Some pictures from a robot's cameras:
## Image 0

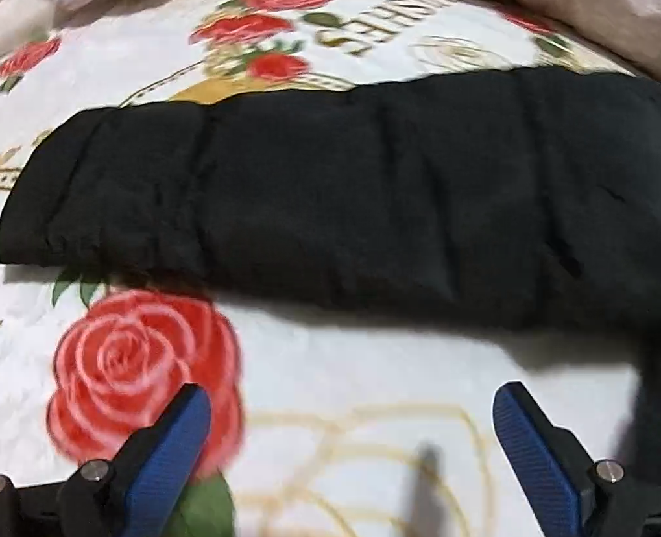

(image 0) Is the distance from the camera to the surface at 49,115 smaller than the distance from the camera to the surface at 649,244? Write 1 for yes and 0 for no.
0

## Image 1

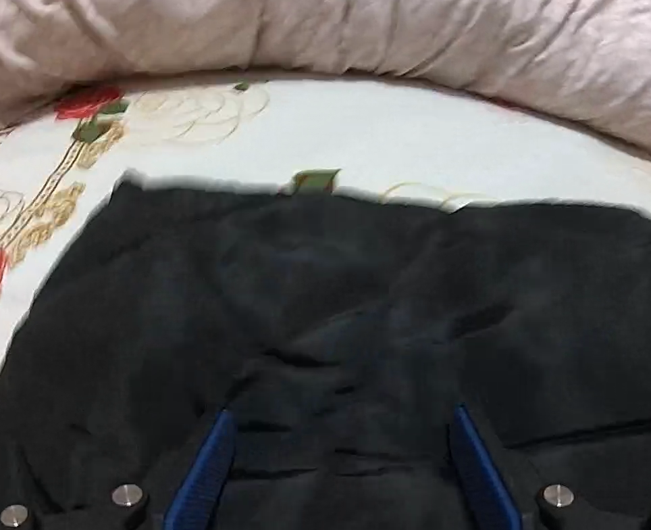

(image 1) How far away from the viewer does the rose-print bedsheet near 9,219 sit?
28.3cm

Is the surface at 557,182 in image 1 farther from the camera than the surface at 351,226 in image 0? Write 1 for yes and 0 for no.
1

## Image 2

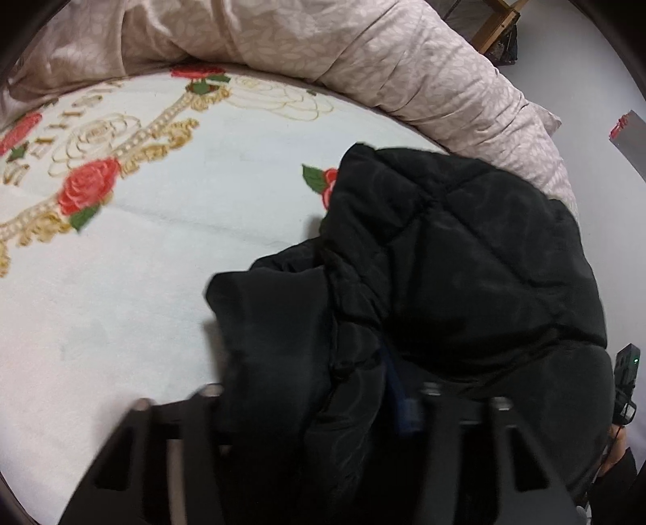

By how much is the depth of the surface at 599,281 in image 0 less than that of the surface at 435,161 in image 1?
21.9cm

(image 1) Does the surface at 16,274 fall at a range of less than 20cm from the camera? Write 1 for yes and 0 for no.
0

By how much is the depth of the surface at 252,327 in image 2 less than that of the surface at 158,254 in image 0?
8.0cm

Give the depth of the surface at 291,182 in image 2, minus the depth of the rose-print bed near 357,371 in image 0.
3.5cm

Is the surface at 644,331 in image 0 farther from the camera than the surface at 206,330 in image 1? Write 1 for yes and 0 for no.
1

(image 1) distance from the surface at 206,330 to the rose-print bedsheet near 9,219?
29.1cm

